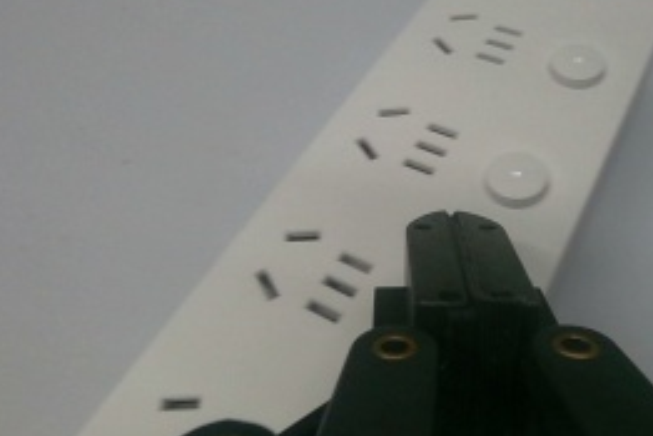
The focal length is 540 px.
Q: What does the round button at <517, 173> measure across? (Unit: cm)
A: 1.4 cm
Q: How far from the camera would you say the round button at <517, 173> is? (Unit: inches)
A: 4.9 in
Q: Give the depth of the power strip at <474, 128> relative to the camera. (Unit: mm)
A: 136 mm
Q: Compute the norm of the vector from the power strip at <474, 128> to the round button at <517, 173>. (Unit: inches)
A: 0.7 in
